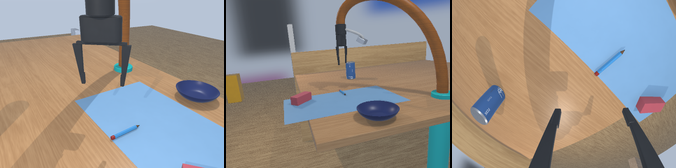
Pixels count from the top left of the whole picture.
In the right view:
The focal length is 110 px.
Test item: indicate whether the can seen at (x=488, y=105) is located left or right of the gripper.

Left.

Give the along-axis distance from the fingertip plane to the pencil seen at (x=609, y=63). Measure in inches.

5.5 inches.

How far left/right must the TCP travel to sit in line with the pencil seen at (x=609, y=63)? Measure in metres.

0.053 metres right.

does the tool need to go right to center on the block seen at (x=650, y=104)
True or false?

True.

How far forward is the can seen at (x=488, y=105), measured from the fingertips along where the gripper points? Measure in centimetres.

5.7 centimetres.

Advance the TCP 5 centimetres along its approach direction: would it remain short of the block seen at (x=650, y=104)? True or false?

True.

